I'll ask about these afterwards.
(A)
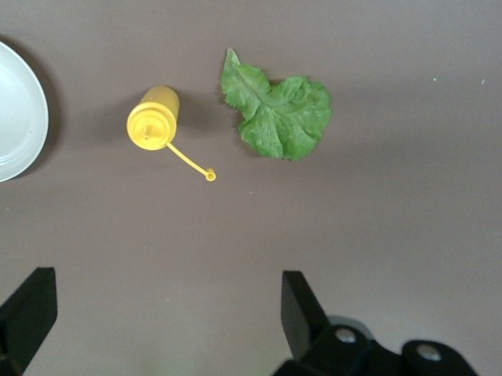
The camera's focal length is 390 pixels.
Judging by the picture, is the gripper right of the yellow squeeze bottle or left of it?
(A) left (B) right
B
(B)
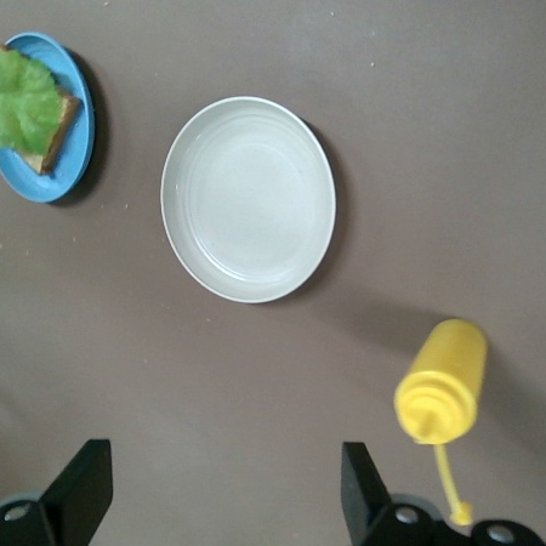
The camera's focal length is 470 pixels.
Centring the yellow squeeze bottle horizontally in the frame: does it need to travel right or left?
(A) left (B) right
A
